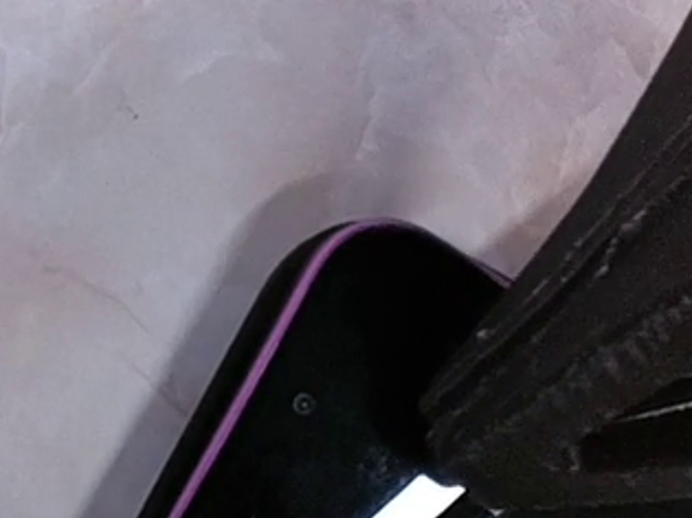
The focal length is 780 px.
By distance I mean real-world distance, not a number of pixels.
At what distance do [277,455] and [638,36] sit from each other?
102 mm

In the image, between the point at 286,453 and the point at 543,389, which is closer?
the point at 543,389

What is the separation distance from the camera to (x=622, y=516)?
110mm

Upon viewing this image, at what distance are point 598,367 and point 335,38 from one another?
72mm

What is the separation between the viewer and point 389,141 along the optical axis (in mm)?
118

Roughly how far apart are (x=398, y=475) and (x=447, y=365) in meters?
0.016

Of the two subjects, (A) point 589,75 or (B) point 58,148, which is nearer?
(B) point 58,148

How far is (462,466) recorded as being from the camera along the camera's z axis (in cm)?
8.9

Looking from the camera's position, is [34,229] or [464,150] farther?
[464,150]

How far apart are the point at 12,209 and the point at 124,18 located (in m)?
0.034

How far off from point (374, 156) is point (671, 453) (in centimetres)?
6.2

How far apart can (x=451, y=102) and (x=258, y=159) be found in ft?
0.109

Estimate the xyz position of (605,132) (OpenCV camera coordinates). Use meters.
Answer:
(0.045, -0.022, 0.130)

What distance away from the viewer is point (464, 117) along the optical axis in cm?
12.2

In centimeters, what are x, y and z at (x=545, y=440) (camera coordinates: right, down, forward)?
(2.1, 1.8, 7.7)

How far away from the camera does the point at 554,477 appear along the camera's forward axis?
0.264 ft

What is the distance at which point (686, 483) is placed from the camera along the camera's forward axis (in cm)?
7.3

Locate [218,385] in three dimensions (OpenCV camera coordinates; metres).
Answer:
(-0.017, 0.017, 0.101)

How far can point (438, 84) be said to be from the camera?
0.400 ft

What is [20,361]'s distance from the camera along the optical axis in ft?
0.315

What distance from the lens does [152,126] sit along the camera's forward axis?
0.107 meters

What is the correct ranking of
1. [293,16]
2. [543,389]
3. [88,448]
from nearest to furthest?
1. [543,389]
2. [88,448]
3. [293,16]

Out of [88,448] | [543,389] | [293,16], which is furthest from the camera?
[293,16]
